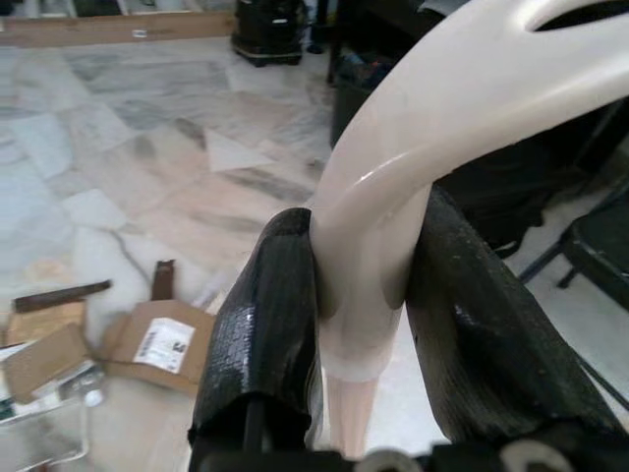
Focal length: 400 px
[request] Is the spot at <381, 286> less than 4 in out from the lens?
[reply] yes
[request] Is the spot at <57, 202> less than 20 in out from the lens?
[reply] no
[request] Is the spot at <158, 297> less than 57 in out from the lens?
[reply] yes
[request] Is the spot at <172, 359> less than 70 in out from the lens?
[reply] yes
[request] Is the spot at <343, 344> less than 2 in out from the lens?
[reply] no
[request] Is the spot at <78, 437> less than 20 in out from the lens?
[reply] no
